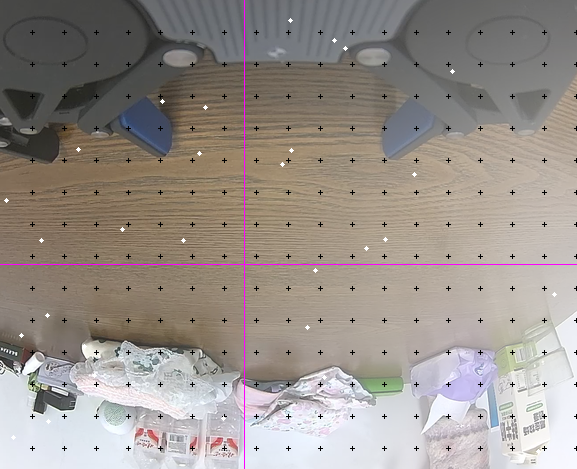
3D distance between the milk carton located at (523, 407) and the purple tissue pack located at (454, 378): 6.7 inches
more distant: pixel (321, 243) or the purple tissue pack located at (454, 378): The purple tissue pack located at (454, 378)
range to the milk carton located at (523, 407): 15.6 inches
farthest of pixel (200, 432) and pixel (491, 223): Pixel (200, 432)
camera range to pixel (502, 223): 8.3 inches
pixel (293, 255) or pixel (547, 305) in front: Pixel (293, 255)
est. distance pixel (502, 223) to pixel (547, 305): 10.1 inches
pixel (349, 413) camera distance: 22.9 inches
